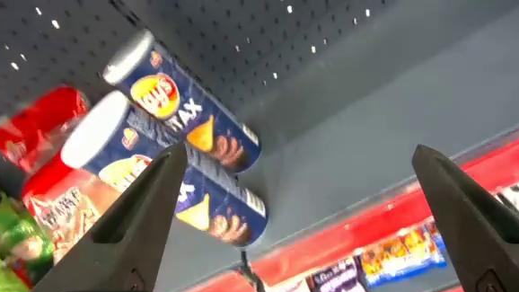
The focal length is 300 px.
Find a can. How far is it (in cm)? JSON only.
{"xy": [145, 73], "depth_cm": 31.5}
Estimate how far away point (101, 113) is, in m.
0.256
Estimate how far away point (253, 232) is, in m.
0.346
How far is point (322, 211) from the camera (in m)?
0.328
